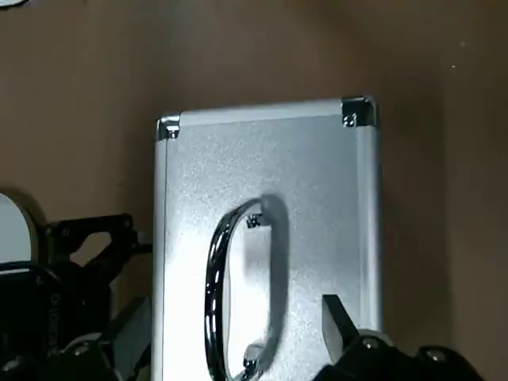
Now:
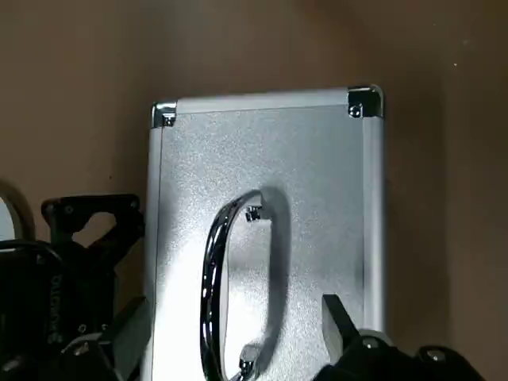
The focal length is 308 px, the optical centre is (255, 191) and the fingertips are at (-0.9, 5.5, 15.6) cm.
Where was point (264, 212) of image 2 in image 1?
[264, 219]
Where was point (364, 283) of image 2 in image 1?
[361, 284]
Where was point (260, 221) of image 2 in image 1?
[261, 228]
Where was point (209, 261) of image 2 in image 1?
[211, 266]
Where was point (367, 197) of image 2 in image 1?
[361, 203]
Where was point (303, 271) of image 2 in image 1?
[302, 274]
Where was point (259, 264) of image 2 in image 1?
[261, 269]
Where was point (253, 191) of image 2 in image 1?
[253, 200]
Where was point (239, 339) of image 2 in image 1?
[243, 340]
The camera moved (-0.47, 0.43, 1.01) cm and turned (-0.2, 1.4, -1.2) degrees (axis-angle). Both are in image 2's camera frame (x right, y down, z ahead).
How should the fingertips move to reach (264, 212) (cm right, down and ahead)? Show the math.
In image 1: (264, 219)
Lens distortion: small
With the camera's turn undone = (264, 219) rotated by (0.2, -1.4, 1.2) degrees = (256, 218)
Shift in x = 256 − 264 = -8 px, too small to triangulate
Depth ≈ 18.6 cm
Right of the camera = (x − centre x) × depth / focal length = (264 − 255) × 18.6 / 308 = 0.5 cm
Down from the camera = (y − centre y) × depth / focal length = (212 − 191) × 18.6 / 308 = 1.3 cm
Offset = (right, down, depth) − fingertips = (0.5, 1.3, 18.6) − (-0.9, 5.5, 15.6) = (1.4, -4.2, 3.0) cm
If I closed now, would that point be between the fingertips? no
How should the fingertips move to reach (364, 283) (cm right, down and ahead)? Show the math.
In image 1: (361, 284)
Lens distortion: small
With the camera's turn undone = (361, 284) rotated by (0.2, -1.4, 1.2) degrees = (351, 284)
Shift in x = 351 − 364 = -13 px
Pixels from centre = 351 − 255 = 96 px
Depth = (focal length × move right − pixels from centre × move ahead) / shift = (308 × (-0.47) − 96 × 1.01) / (-13) = (-144.76 − 96.96) / (-13) = -241.72 / (-13) = 18.6 cm
Right of the camera = (x − centre x) × depth / focal length = (364 − 255) × 18.6 / 308 = 6.6 cm
Down from the camera = (y − centre y) × depth / focal length = (283 − 191) × 18.6 / 308 = 5.6 cm
Offset = (right, down, depth) − fingertips = (6.6, 5.6, 18.6) − (-0.9, 5.5, 15.6) = (7.5, 0.1, 3.0) cm
If I closed now, would that point be between the fingertips? no
